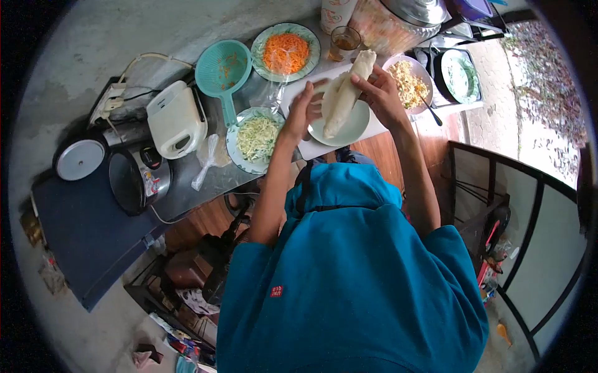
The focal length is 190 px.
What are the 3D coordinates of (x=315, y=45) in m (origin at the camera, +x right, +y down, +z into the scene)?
(0.046, -0.442, 0.459)

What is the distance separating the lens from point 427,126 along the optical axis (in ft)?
4.063

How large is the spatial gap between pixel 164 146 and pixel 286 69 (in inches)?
18.97

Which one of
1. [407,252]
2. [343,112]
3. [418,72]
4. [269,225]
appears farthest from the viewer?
[418,72]

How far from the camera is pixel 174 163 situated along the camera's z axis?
630 millimetres

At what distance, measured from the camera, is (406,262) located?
216 mm

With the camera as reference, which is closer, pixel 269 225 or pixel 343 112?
pixel 343 112

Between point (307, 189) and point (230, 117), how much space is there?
1.003 feet

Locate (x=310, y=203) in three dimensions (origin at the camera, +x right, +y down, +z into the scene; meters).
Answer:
(0.022, 0.033, 0.456)

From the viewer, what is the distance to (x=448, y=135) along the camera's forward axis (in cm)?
120.9

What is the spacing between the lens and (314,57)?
47.8 cm

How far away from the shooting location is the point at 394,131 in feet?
1.018

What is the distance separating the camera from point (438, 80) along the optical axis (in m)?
0.443

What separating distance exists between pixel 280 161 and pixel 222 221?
1488 mm

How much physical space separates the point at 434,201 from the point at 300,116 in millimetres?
307

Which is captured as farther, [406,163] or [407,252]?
[406,163]

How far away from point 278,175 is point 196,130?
14.18 inches

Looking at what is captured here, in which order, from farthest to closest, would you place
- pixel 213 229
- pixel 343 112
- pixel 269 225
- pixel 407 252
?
1. pixel 213 229
2. pixel 269 225
3. pixel 343 112
4. pixel 407 252

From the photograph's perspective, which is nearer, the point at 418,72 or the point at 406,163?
the point at 406,163

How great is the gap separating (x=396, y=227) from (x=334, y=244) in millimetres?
110

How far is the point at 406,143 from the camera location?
30.1 centimetres

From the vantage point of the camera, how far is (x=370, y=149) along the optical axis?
1.367 m

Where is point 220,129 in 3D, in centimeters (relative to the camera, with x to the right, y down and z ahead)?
(-30.1, -22.7, 65.1)
